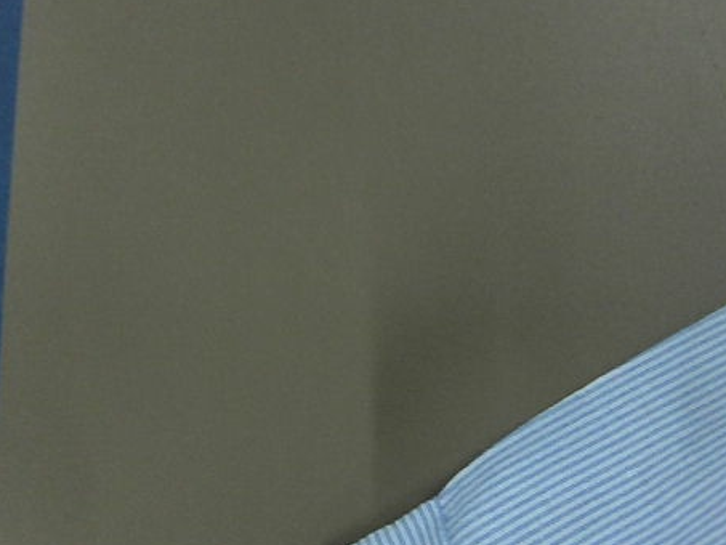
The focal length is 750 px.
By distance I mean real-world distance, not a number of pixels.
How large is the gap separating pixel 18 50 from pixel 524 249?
148 mm

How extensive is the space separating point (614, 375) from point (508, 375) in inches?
1.20

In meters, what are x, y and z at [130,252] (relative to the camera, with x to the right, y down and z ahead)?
(-0.062, -0.005, 0.200)

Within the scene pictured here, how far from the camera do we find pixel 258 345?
0.201m

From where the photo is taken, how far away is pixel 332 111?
208mm

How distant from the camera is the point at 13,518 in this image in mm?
192

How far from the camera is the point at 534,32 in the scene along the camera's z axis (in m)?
0.215

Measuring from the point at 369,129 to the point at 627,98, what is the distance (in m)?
0.077

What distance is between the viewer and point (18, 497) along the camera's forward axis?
19.2 cm

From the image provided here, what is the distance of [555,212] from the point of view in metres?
0.212

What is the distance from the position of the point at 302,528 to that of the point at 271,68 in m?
0.125

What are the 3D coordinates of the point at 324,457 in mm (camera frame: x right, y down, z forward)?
(-10, 50, 200)

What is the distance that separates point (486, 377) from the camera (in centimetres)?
20.6

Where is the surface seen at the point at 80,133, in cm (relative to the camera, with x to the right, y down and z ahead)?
(-7.5, -3.7, 20.1)

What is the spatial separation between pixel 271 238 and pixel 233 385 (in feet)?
0.134

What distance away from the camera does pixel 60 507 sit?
0.634ft

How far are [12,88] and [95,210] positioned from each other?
0.039 meters

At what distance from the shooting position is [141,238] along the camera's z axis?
200 millimetres
